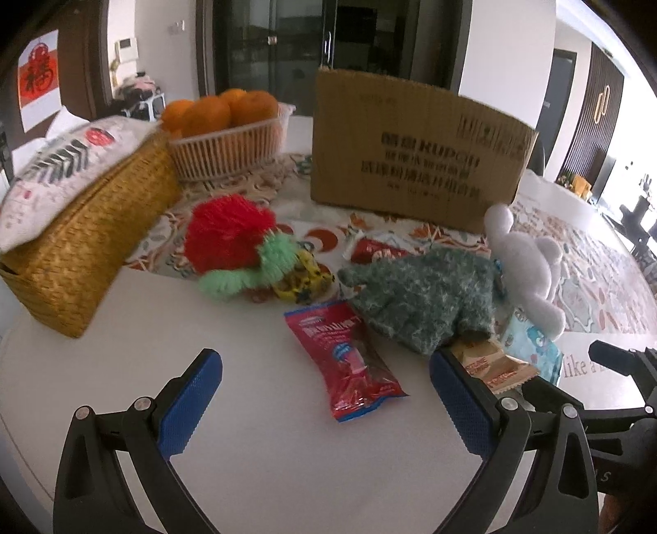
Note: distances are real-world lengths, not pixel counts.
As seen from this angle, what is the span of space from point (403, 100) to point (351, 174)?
0.312 ft

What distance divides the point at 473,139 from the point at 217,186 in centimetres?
32.0

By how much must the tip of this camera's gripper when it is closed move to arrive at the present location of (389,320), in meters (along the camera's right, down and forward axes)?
(0.038, -0.010, 0.015)

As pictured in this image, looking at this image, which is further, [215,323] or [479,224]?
[479,224]

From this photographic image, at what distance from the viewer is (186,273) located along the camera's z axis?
208 millimetres

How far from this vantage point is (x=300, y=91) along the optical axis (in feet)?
4.036

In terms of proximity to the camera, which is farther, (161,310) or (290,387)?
(161,310)

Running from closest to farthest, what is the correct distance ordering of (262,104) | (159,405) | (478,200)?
(159,405)
(478,200)
(262,104)

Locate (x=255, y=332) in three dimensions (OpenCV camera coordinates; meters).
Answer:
(-0.051, 0.038, 0.175)

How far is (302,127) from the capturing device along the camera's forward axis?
513 mm

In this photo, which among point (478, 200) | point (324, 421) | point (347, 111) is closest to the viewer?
point (324, 421)

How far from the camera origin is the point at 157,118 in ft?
3.785

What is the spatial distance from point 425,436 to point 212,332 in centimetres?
16.6

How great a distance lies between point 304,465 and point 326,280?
13.3 centimetres

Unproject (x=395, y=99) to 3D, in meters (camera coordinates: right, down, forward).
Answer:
(0.061, -0.159, 0.175)

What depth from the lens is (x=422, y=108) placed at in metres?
0.176

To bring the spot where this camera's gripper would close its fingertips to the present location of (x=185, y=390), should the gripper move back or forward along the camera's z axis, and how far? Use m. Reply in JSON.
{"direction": "back", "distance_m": 0.057}

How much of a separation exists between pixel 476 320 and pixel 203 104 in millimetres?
379

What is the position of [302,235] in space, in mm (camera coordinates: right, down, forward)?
(-23, -43, 247)

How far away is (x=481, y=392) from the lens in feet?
0.229

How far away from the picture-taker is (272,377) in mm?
155

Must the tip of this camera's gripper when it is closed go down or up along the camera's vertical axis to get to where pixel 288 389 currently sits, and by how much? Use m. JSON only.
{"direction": "down", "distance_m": 0.036}

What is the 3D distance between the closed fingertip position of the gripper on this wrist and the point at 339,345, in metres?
0.016

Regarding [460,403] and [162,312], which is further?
[162,312]

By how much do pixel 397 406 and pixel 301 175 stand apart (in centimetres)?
31.0

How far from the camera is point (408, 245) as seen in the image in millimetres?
246

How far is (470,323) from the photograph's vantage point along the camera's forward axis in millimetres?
135
